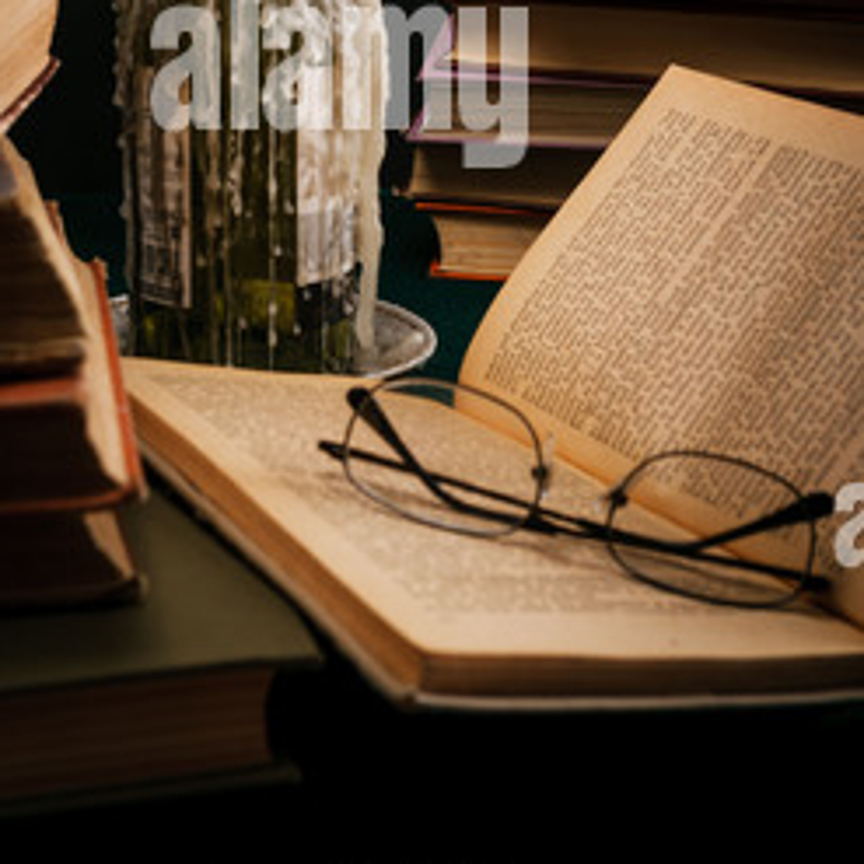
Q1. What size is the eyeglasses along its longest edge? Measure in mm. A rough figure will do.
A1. 144 mm

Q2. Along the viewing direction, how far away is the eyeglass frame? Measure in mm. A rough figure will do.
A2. 763 mm

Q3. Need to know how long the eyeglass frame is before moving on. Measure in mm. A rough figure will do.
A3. 139 mm

